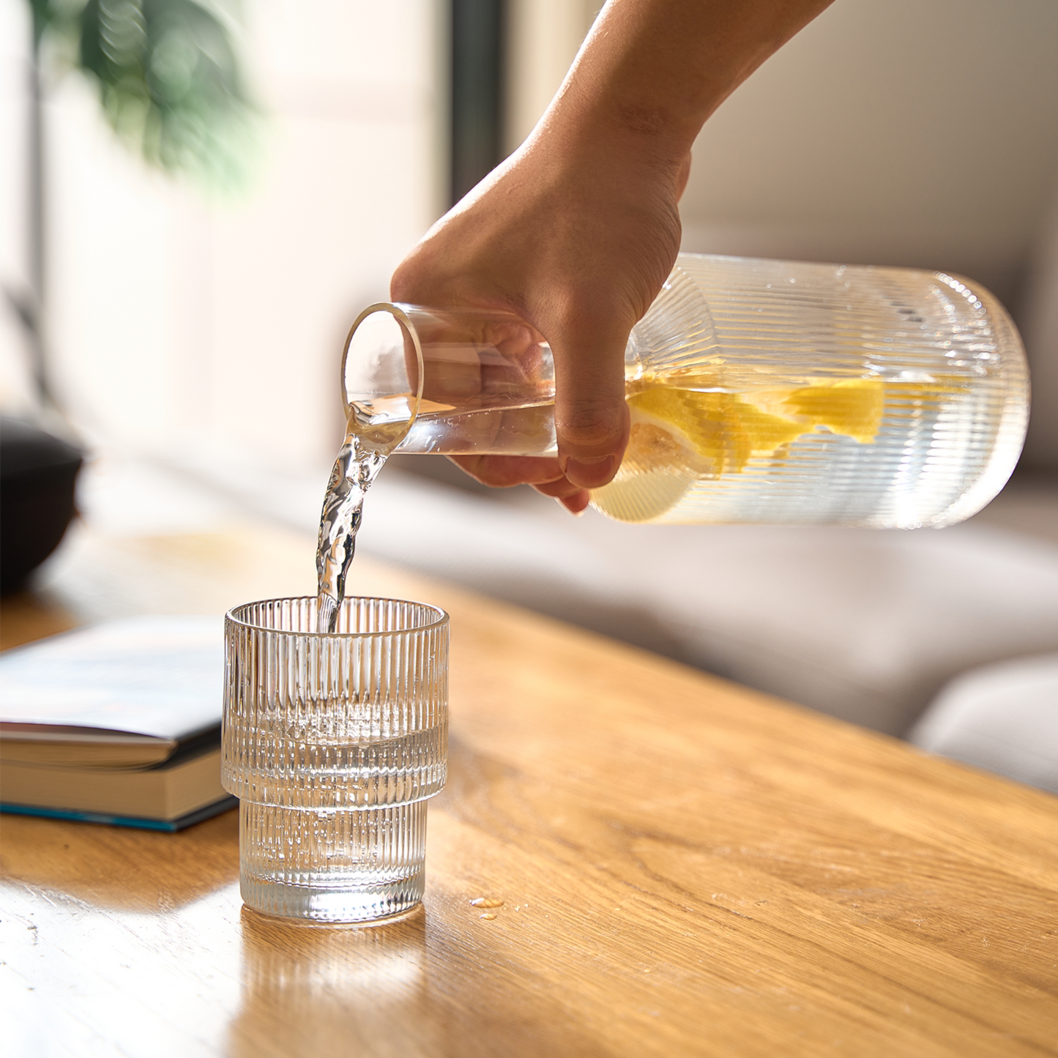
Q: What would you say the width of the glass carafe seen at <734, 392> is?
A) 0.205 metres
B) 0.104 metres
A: B
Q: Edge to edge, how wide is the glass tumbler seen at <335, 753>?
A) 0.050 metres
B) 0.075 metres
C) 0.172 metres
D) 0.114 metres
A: B
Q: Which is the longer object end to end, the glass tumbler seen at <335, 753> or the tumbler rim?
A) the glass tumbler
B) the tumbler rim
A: A
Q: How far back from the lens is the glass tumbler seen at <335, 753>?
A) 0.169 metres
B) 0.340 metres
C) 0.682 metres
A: C
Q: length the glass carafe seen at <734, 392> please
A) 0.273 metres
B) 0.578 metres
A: A
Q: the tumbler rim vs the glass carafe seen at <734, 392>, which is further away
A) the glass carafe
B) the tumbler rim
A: A
